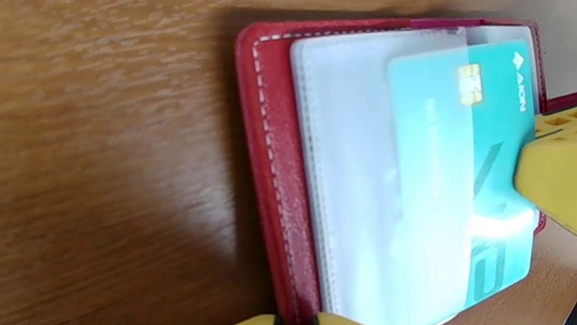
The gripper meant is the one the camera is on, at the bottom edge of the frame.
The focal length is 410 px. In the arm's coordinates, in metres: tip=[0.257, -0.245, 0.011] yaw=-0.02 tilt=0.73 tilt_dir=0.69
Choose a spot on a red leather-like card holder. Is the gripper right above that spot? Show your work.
Red leather-like card holder: at (267, 186)
Where the gripper would land: (300, 315)
Error right in the picture ≈ -0.013 m
Error up in the picture ≈ 0.036 m
Picture right, in the arm's axes = (cos(yaw), sin(yaw)) = (cos(-0.02), sin(-0.02)) = (1.000, -0.020)
Picture up, in the arm's axes = (-sin(yaw), cos(yaw)) = (0.020, 1.000)
Move = error right · picture right + error up · picture up = -0.013 · (1.000, -0.020) + 0.036 · (0.020, 1.000) = (-0.012, 0.036) m
New position = tip + move = (0.257, -0.245) + (-0.012, 0.036) = (0.245, -0.209) m
Distance to move = √((-0.012)² + 0.036²) = 0.038 m
Lined up (within 0.02 m)? 0.038 ≥ 0.02, so no
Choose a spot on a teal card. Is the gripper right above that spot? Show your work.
Teal card: at (503, 137)
Where the gripper would land: (300, 315)
Error right in the picture ≈ 0.061 m
Error up in the picture ≈ 0.043 m
Picture right, in the arm's axes = (cos(yaw), sin(yaw)) = (cos(-0.02), sin(-0.02)) = (1.000, -0.020)
Picture up, in the arm's axes = (-sin(yaw), cos(yaw)) = (0.020, 1.000)
Move = error right · picture right + error up · picture up = 0.061 · (1.000, -0.020) + 0.043 · (0.020, 1.000) = (0.062, 0.042) m
New position = tip + move = (0.257, -0.245) + (0.062, 0.042) = (0.319, -0.203) m
Distance to move = √(0.062² + 0.042²) = 0.075 m
Lined up (within 0.02 m)? 0.075 ≥ 0.02, so no
